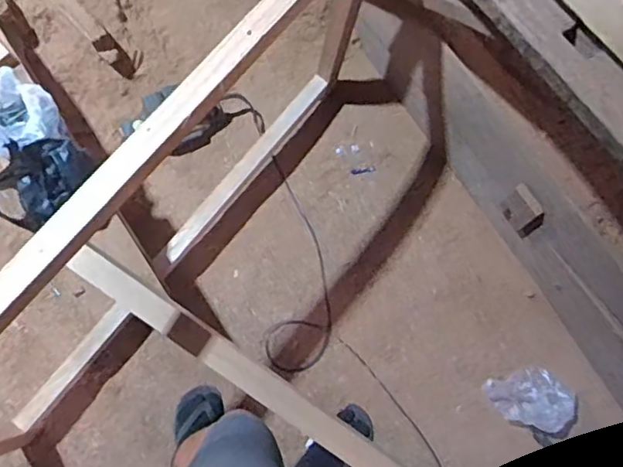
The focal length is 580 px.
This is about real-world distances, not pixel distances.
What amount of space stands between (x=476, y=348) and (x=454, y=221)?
322mm

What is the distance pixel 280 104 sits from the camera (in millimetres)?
1759

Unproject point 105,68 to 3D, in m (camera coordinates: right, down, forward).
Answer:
(-0.549, -0.440, 1.533)

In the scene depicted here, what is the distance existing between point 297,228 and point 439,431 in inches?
24.35

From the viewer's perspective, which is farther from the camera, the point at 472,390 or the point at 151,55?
the point at 151,55

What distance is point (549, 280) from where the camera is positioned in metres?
1.299

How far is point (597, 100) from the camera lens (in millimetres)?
820

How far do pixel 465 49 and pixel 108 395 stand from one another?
3.936ft

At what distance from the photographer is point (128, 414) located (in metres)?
1.403

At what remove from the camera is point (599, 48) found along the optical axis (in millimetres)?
845

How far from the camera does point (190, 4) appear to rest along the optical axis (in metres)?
1.669

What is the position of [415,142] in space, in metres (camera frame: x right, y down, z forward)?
(0.280, -0.245, 1.552)

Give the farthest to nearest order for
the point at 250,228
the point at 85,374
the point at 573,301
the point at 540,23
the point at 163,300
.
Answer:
1. the point at 250,228
2. the point at 85,374
3. the point at 573,301
4. the point at 163,300
5. the point at 540,23

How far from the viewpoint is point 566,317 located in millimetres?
1292

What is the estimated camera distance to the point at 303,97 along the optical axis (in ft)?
4.958

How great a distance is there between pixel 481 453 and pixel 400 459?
18.4 centimetres

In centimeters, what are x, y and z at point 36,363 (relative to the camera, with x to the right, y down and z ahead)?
(-69.4, 32.9, 145.3)

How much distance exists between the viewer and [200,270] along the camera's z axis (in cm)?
149.6

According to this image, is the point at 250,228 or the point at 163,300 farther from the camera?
the point at 250,228

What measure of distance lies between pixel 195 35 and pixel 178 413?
40.97 inches

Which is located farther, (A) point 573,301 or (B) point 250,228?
(B) point 250,228

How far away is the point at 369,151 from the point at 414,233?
27.0cm

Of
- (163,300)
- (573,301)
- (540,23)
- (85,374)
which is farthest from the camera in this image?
(85,374)
